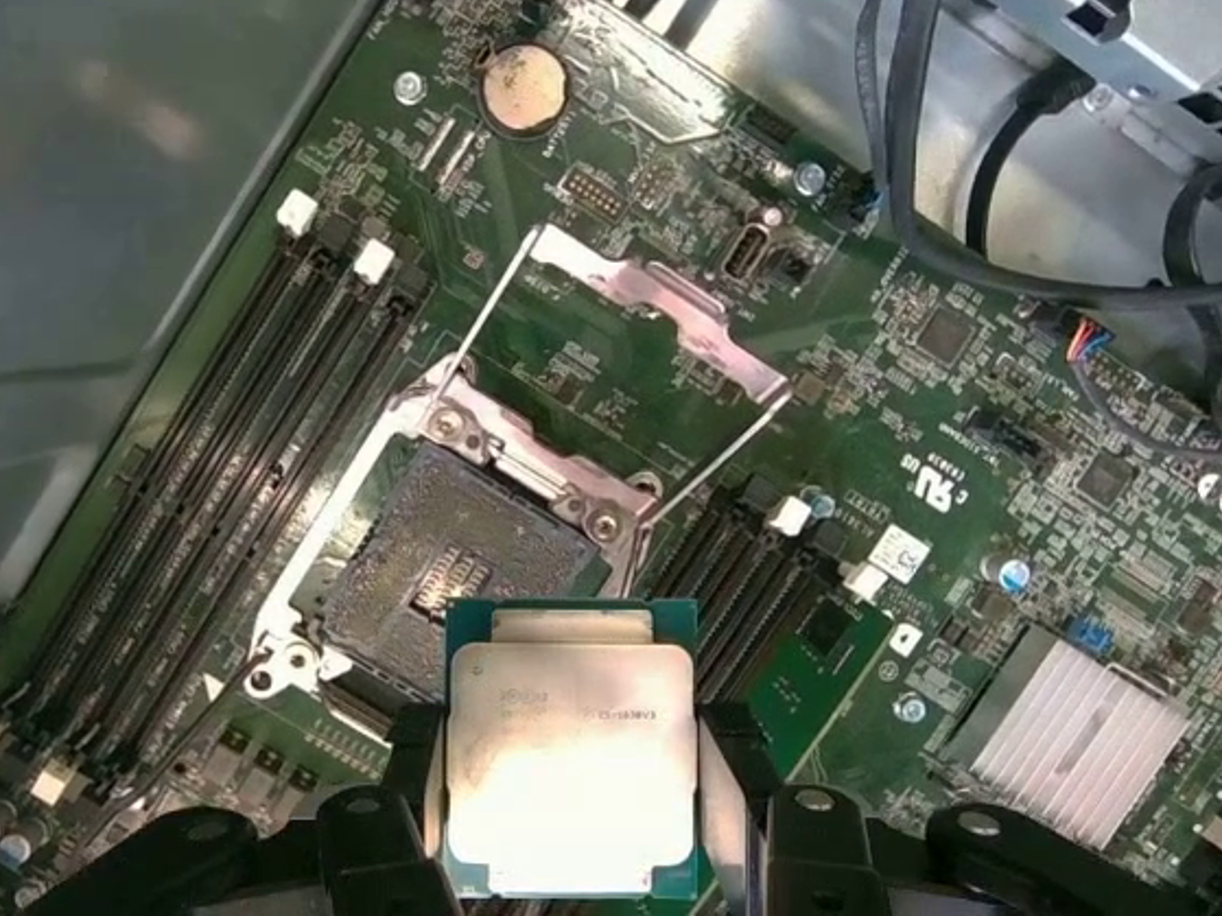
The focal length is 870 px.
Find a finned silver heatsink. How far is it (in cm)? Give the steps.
Position in the image: (1067, 740)
Endpoints: (989, 691), (1145, 788)
Size in the image = √((1145 − 989)² + (788 − 691)²) = 184 px
Actual size ≈ 4.7 cm
Depth = focal length × actual size / size in the image = 870 × 4.7 / 184 = 22.2 cm
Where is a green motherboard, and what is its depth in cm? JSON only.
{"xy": [941, 451], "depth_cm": 22.3}
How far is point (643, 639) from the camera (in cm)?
15.6
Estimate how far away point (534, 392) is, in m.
0.22
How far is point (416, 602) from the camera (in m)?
0.22
